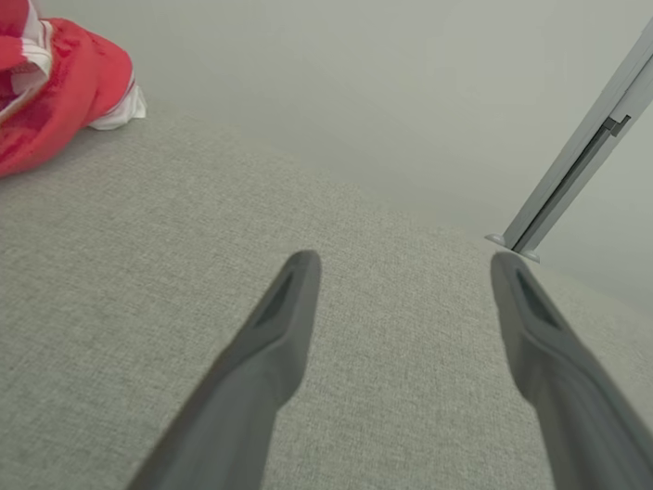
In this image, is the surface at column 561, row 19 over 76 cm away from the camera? No.
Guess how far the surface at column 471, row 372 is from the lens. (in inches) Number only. 10.5
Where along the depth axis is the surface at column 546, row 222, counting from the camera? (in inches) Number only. 27.6
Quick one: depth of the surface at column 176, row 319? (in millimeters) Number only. 238
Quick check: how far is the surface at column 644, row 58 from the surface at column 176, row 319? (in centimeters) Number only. 65.2
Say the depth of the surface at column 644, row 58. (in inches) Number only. 21.1
